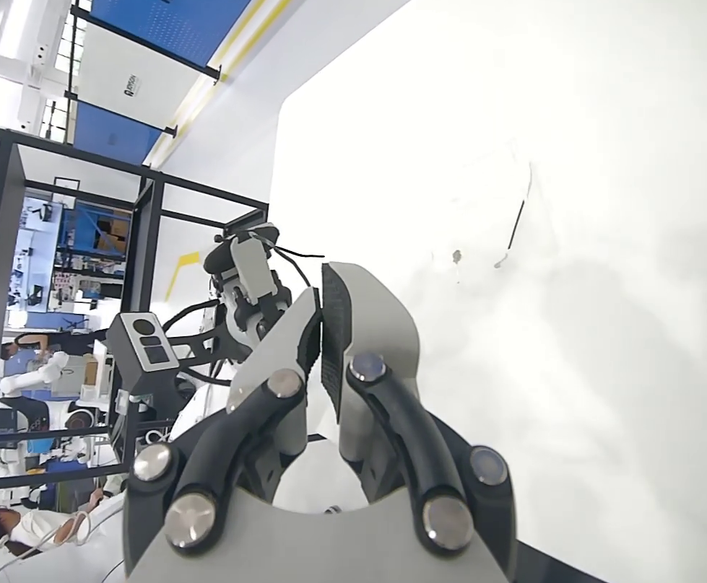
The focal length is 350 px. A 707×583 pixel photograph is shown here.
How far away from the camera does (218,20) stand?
222.6 cm

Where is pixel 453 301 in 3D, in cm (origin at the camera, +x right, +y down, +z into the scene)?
(10.0, 1.3, 36.0)

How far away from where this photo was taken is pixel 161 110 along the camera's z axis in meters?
3.181

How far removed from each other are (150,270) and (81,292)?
9.062 ft

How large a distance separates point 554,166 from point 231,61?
3.203 metres

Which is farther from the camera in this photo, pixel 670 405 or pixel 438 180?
pixel 438 180

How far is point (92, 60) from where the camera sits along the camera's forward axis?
249.0cm

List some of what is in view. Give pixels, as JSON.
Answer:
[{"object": "zip tie", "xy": [300, 255]}]

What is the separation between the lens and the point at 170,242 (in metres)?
3.179

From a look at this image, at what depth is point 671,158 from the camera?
0.763ft

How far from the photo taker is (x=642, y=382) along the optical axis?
0.792 feet

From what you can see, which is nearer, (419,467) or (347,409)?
(419,467)

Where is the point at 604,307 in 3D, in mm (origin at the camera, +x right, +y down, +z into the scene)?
(186, 13, 262)

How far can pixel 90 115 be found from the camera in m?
3.085

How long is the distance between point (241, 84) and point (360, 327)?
2975 mm

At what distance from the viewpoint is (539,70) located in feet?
0.996

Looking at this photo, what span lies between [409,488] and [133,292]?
110.7 cm

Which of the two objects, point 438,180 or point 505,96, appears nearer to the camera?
point 505,96
